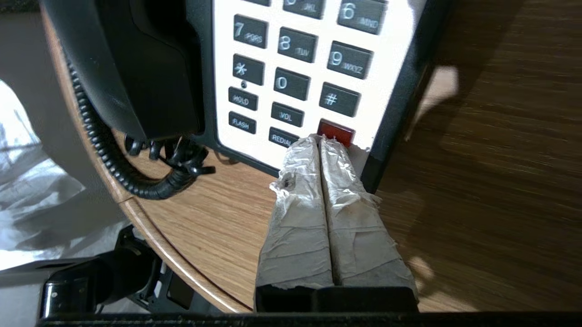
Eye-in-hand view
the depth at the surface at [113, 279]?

around 46.6 cm

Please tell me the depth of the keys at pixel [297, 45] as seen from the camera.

around 10.1 cm

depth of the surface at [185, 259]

around 26.0 cm

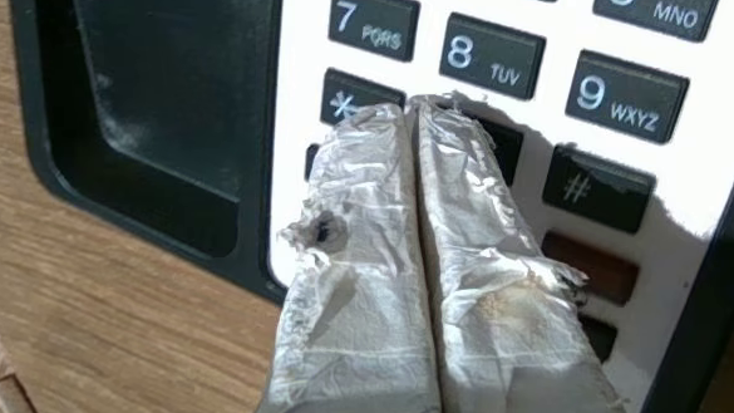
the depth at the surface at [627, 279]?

around 12.0 cm

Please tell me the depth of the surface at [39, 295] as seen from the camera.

around 24.8 cm

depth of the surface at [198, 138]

around 16.7 cm

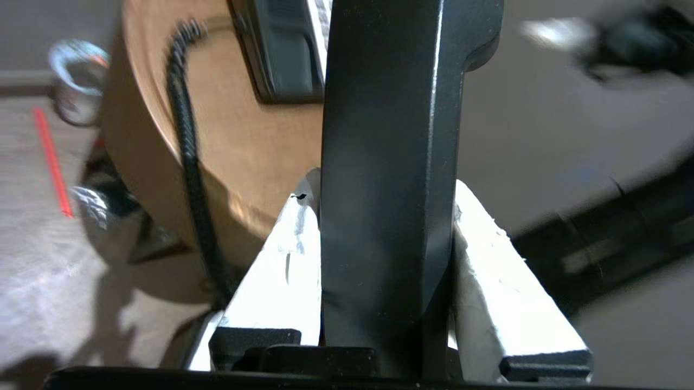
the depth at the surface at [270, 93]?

around 33.7 cm

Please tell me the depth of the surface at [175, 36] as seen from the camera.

around 29.9 cm

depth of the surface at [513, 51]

around 84.2 cm

